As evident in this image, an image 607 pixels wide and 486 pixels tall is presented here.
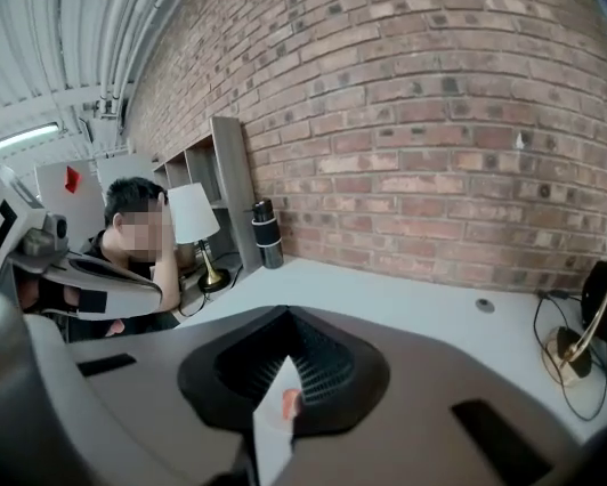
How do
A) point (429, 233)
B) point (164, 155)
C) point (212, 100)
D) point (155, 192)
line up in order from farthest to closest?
point (164, 155) > point (212, 100) > point (155, 192) > point (429, 233)

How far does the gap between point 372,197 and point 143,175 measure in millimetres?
1707

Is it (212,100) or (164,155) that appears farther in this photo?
(164,155)

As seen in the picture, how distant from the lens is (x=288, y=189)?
58.2 cm

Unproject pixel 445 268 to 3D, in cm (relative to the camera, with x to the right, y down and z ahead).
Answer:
(39.7, 8.0, 41.8)

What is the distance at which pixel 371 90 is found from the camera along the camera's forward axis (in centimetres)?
31.9

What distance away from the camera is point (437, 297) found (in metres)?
0.407

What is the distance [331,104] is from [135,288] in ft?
1.787

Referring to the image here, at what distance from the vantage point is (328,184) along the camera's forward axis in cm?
49.9

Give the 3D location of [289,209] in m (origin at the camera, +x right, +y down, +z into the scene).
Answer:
(-0.051, -0.122, 0.616)

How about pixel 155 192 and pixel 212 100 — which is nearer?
pixel 155 192

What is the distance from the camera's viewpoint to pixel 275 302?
0.481m

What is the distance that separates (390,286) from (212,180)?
0.844 metres

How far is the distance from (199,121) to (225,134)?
39.5 cm

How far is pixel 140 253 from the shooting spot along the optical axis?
45.9cm

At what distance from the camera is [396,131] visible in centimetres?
34.3

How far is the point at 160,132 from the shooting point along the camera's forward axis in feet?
3.100

